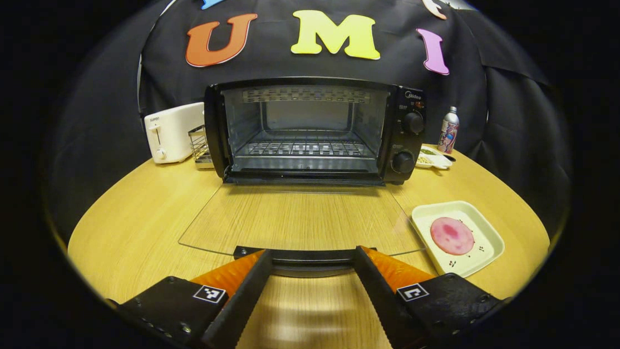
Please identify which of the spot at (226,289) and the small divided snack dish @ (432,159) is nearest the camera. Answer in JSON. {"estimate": "spot at (226,289)"}
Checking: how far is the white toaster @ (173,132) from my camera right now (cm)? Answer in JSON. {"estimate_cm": 33.0}
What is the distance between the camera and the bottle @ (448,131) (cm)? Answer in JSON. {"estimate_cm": 42.8}
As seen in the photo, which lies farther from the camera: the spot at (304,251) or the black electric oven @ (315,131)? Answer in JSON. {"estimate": "black electric oven @ (315,131)"}
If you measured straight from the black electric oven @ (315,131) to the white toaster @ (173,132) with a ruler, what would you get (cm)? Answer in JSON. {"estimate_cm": 36.4}
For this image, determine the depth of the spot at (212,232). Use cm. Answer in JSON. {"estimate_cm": 19.4}
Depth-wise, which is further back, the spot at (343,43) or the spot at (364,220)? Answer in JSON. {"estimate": "spot at (343,43)"}
